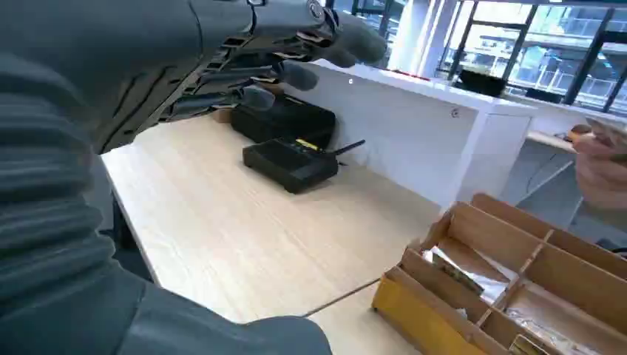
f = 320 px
depth at the point at column 512, row 282: 32.6 centimeters
closer to camera (the point at column 321, row 117 vs the point at column 420, row 319): the point at column 420, row 319
the point at column 603, row 276 range from camera: 31.3 centimeters
viewer distance to the point at column 414, row 308: 33.6 centimeters
the point at column 433, row 303 distance from viewpoint: 32.0 centimeters
